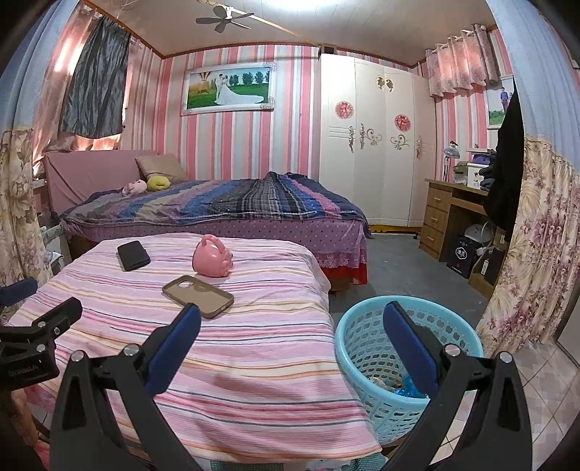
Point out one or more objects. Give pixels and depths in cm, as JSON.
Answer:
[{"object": "pink striped tabletop", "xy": [236, 348], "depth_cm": 27.2}, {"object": "light-blue perforated plastic basket", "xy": [366, 348], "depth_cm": 39.5}]

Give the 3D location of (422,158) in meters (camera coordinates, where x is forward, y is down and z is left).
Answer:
(2.319, -0.987, -1.638)

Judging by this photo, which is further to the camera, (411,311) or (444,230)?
(444,230)

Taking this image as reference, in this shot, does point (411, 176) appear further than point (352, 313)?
Yes

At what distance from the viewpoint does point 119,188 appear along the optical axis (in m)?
1.780

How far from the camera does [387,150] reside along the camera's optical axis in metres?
2.291

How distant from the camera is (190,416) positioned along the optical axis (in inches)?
6.35

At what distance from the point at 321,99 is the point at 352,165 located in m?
0.832

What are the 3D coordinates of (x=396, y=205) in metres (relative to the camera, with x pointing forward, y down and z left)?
(2.487, -0.393, -1.287)

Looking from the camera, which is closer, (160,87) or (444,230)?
(444,230)

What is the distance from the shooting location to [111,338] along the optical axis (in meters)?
0.238

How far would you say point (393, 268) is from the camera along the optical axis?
5.354ft

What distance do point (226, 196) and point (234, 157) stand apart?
1747 millimetres

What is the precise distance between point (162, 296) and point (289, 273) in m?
0.270

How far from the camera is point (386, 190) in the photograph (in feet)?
7.977

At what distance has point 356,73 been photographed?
1.998m

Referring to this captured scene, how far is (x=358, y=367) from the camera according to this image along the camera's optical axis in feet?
1.318

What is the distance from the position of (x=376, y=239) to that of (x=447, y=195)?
940 millimetres
